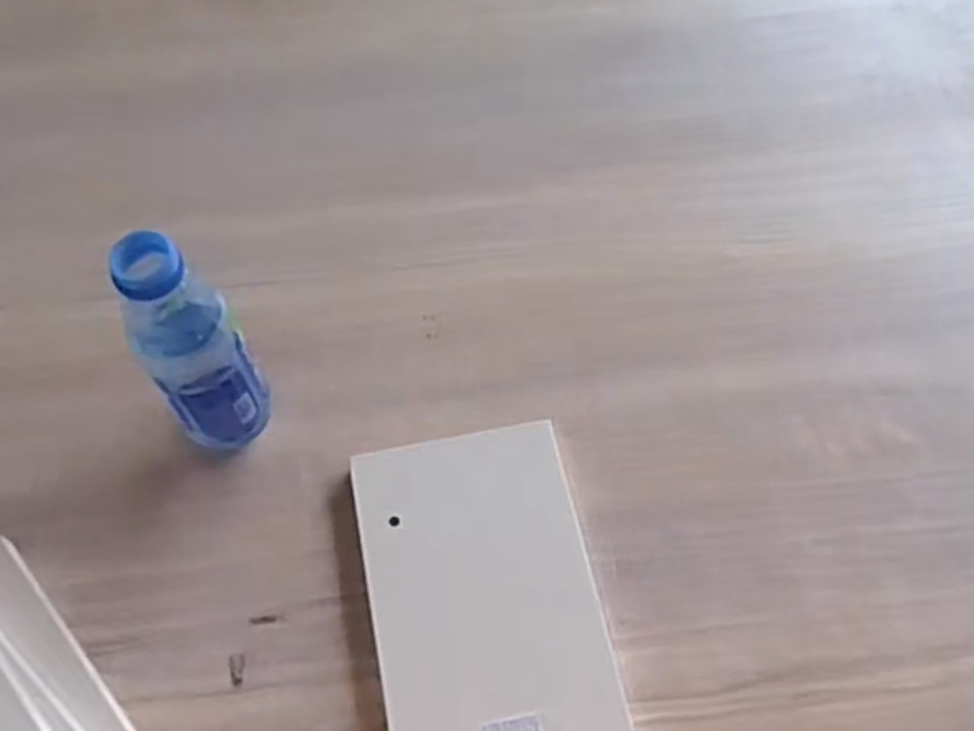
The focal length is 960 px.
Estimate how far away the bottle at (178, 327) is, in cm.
63.0
